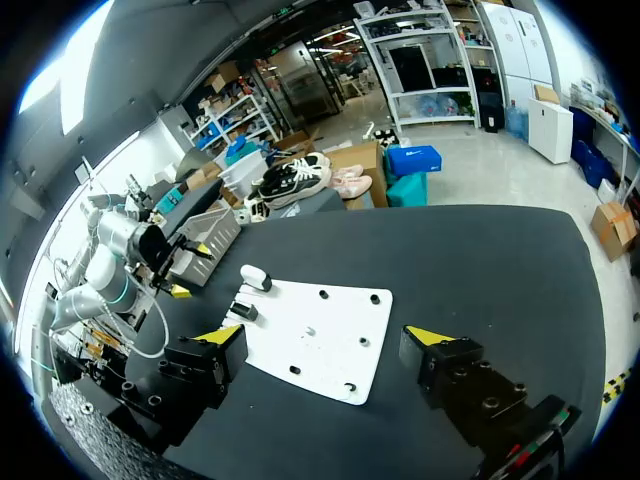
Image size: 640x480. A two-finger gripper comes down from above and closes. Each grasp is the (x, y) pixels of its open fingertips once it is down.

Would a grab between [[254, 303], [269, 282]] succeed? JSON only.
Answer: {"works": false, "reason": "finger_hits_object"}

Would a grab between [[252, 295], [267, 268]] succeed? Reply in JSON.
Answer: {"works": true}

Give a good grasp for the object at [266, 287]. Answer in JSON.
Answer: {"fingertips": [[255, 295], [263, 269]]}

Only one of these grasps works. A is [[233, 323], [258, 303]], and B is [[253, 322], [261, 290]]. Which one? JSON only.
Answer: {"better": "A", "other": "blocked"}

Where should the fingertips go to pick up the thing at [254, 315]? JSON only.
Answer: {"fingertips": [[241, 330], [253, 298]]}

